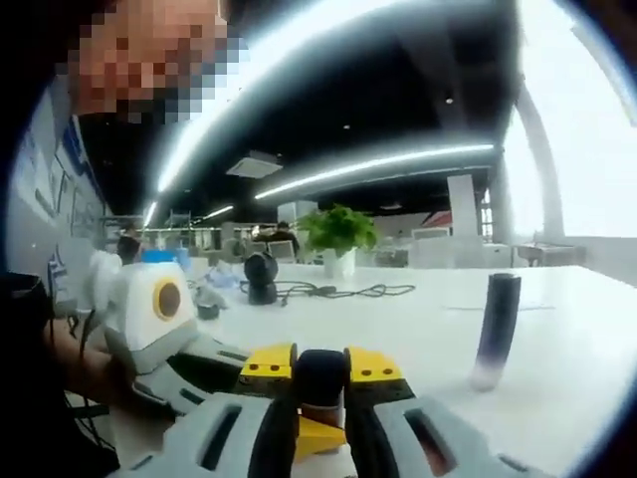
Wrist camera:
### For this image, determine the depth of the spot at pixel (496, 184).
Approximately 3.62 m

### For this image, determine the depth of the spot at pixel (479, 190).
Approximately 4.26 m

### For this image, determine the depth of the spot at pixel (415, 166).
Approximately 4.25 m

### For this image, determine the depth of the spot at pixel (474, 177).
Approximately 4.29 m

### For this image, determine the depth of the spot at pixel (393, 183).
Approximately 4.97 m

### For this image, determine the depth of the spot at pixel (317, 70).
Approximately 1.78 m

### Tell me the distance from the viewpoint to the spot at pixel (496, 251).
Approximately 2.13 m

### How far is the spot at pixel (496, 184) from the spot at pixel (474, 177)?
Approximately 0.76 m

